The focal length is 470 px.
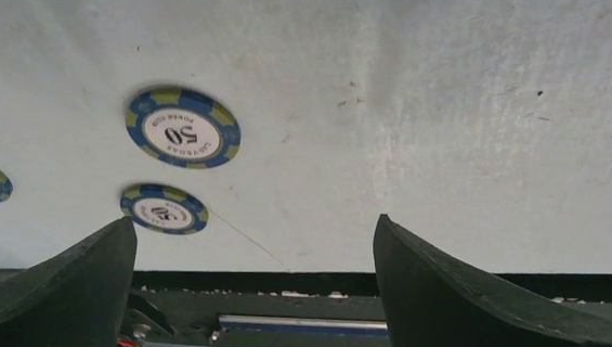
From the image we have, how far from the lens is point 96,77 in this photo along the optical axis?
0.463 feet

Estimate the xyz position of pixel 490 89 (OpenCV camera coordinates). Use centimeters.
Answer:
(5.1, -2.4, 13.7)

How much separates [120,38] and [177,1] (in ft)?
0.075

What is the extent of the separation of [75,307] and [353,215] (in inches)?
4.94

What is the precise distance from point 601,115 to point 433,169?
0.166 ft

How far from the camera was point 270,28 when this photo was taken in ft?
0.404

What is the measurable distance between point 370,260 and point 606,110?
4.88 inches

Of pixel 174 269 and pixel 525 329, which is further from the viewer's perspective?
pixel 174 269

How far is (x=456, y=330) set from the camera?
9.2 cm

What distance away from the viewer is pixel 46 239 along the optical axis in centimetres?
24.7

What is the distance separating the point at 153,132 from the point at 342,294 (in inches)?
6.22

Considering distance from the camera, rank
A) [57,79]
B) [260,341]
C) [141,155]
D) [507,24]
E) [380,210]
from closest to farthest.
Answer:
[507,24] < [57,79] < [141,155] < [380,210] < [260,341]

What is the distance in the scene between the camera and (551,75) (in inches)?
5.17

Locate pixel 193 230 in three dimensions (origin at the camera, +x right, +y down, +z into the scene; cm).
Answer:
(-5.3, 2.7, 21.6)

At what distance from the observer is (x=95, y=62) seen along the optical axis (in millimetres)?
136

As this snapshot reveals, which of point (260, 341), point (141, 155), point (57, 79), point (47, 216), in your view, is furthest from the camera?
point (260, 341)

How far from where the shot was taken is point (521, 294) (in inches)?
3.68

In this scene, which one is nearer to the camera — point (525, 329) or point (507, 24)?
point (525, 329)

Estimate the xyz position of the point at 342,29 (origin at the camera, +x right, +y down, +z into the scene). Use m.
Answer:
(0.009, -0.037, 0.122)

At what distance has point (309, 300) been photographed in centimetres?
28.3

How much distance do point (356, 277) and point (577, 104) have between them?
0.148 metres

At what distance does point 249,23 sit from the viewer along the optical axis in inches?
4.79

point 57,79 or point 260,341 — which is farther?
point 260,341
